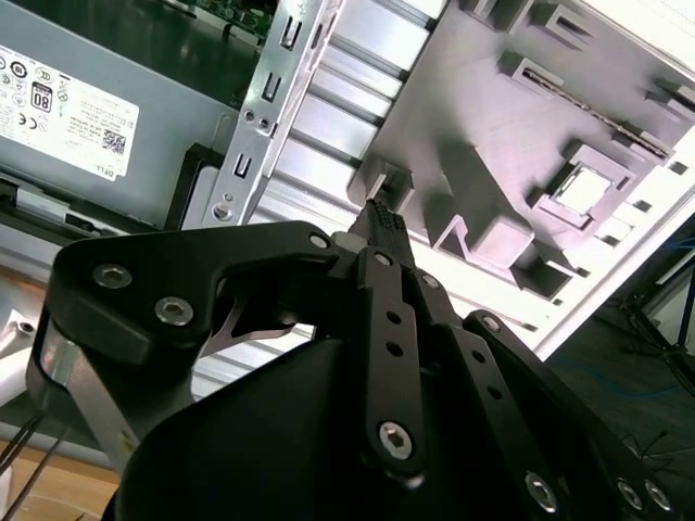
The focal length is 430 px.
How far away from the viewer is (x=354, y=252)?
13.4 centimetres

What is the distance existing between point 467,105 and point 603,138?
0.378 feet

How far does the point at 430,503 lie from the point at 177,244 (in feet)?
0.225

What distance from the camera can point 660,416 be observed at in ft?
5.842

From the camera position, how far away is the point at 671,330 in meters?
1.345

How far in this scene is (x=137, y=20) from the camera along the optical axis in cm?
29.6

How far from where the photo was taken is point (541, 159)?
356mm

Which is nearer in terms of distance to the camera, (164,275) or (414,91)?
(164,275)

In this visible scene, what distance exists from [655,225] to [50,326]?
0.465m

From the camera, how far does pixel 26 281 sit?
1.374ft

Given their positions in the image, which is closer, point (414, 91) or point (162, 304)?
point (162, 304)

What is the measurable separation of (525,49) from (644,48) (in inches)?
3.35

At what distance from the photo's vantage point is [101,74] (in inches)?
7.42

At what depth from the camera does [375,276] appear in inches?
4.43

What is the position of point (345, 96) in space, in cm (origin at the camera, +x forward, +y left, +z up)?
(34.1, 0.0, 12.8)

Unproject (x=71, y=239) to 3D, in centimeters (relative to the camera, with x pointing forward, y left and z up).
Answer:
(21.9, 14.2, 0.9)

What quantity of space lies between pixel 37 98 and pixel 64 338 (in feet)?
0.569

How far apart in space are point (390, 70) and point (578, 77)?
0.463 ft

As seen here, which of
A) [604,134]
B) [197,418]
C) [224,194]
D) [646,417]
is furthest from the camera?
[646,417]

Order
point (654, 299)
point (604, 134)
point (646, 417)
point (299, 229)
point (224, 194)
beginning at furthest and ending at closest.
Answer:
point (646, 417) > point (654, 299) > point (604, 134) > point (224, 194) > point (299, 229)

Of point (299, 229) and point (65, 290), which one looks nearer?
point (65, 290)

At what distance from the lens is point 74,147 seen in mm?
206

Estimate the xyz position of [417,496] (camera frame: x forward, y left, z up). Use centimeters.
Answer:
(6.5, -1.1, -3.6)
